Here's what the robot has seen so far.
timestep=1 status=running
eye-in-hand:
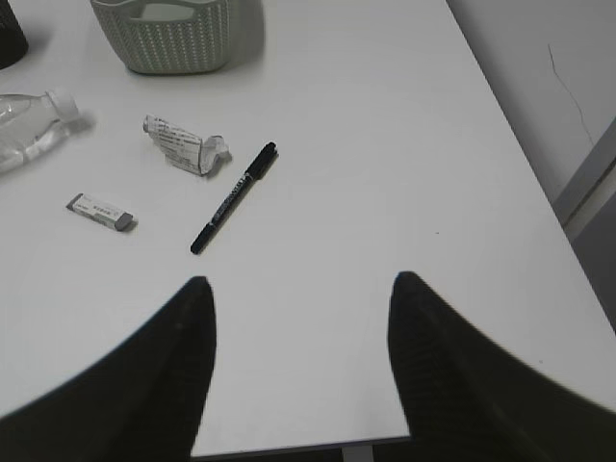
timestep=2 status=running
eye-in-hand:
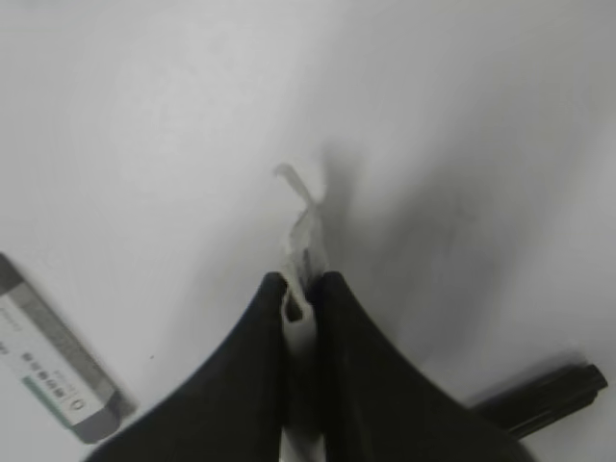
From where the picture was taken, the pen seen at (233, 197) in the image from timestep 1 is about 41.8 centimeters away.
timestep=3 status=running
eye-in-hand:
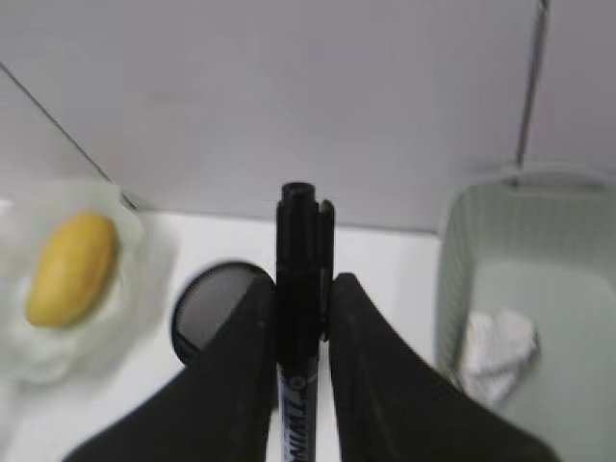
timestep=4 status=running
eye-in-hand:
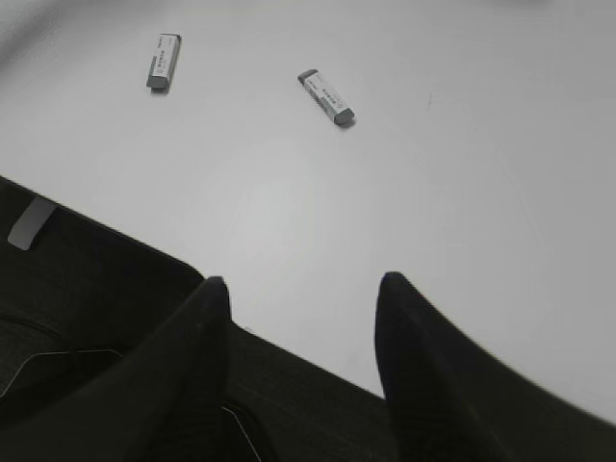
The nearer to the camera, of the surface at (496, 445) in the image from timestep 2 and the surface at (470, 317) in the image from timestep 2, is the surface at (496, 445) in the image from timestep 2.
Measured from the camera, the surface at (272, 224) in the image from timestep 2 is 13.9 centimeters away.
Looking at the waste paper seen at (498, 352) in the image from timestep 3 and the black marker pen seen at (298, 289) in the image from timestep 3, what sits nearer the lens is the black marker pen.
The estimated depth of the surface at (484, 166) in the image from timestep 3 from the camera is 34.9 centimeters.
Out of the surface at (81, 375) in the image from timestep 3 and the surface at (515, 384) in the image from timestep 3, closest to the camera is the surface at (515, 384) in the image from timestep 3.
